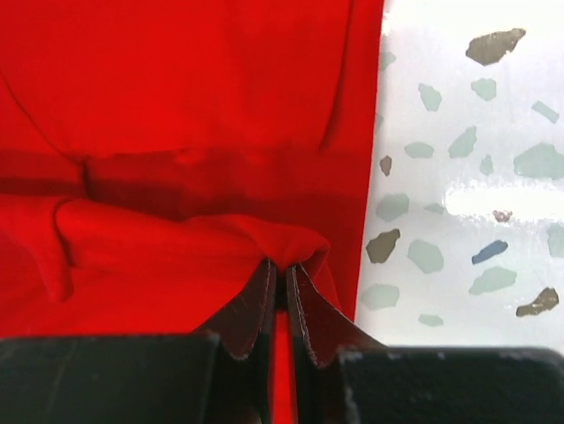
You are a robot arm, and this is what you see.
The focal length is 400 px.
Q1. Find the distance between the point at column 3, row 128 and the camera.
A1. around 21 cm

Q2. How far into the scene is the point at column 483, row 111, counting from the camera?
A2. around 15 cm

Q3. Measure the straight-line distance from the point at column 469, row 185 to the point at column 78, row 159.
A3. around 19 cm

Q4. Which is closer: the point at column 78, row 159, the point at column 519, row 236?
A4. the point at column 519, row 236

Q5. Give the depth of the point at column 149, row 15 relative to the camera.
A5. around 17 cm

